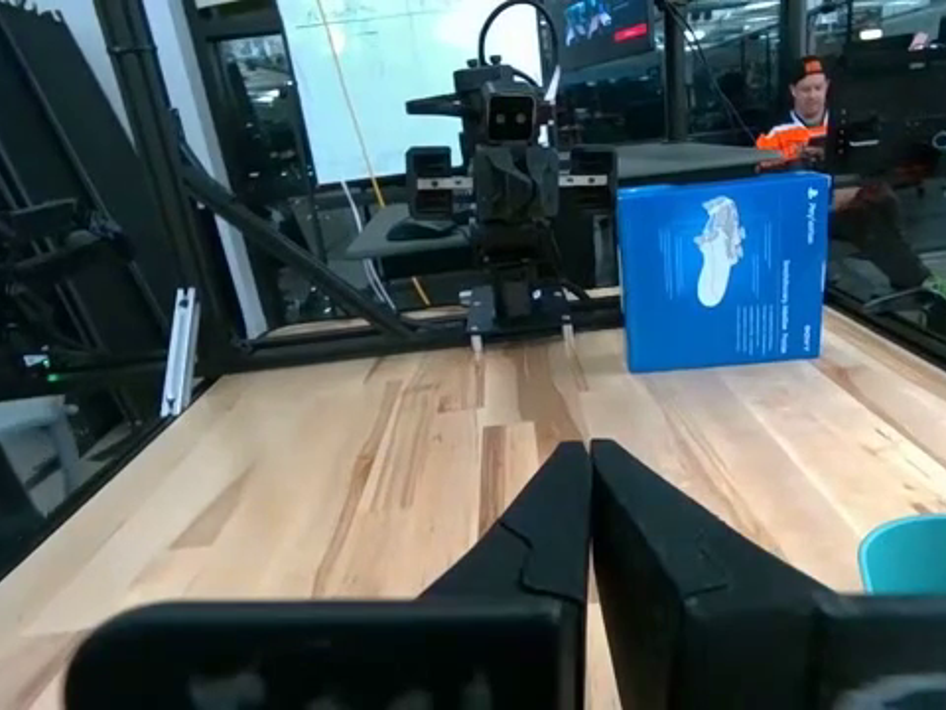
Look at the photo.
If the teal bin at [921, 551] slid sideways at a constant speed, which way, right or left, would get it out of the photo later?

left

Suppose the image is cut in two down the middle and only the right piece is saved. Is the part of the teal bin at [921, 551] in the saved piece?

yes

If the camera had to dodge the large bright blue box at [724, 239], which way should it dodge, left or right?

left

